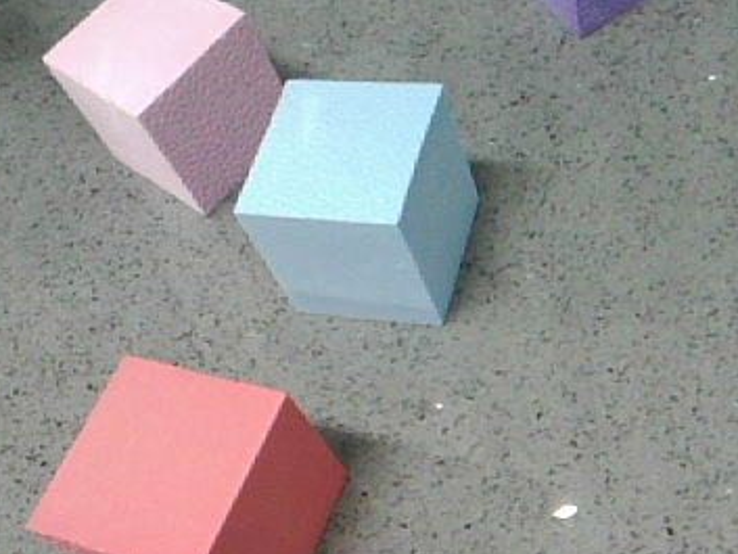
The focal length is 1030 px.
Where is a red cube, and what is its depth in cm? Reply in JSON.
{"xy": [195, 488], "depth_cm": 29.9}
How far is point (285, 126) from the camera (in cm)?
35.7
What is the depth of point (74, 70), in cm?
39.9
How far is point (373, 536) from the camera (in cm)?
34.6
